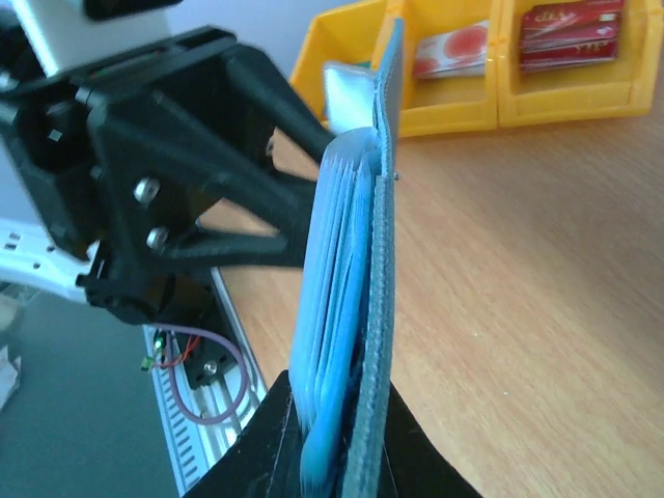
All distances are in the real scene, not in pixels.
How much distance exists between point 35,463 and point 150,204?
0.58m

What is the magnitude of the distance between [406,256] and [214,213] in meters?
0.30

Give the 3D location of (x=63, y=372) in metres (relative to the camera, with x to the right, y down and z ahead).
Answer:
(-0.377, 0.180, 0.573)

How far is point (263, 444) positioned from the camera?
0.06m

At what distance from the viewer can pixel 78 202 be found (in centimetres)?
13.4

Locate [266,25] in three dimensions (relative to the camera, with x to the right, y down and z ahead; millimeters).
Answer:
(-97, -339, 623)

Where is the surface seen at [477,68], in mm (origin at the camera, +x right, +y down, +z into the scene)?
(167, -199, 455)

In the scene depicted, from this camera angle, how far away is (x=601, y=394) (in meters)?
0.29

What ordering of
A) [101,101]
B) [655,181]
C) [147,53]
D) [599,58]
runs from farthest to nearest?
[599,58] > [655,181] > [147,53] > [101,101]

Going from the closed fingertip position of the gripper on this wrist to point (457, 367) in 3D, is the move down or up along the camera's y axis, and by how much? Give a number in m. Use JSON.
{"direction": "down", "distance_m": 0.070}

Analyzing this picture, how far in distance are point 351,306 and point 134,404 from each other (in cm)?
51.7

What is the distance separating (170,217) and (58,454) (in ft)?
1.78

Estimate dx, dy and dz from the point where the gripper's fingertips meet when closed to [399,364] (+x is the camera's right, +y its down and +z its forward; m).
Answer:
(0.064, 0.074, 0.276)

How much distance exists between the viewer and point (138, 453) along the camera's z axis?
1.498ft

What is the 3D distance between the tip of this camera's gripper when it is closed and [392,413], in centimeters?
2.8

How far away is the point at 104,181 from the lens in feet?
0.41

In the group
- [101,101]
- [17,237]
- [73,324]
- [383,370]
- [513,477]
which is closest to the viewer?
[383,370]

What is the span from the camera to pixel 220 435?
16.59 inches

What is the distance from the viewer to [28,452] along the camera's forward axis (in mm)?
536

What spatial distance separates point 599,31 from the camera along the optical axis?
0.39 metres

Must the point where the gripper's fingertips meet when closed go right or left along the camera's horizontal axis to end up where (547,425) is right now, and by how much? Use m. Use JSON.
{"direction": "right", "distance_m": 0.162}

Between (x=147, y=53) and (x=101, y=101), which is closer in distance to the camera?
(x=101, y=101)

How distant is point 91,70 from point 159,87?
0.078 feet

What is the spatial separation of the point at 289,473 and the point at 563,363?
31.7cm

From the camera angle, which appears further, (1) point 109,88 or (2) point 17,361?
(2) point 17,361

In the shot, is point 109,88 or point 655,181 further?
point 655,181

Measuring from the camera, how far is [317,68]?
1.754ft
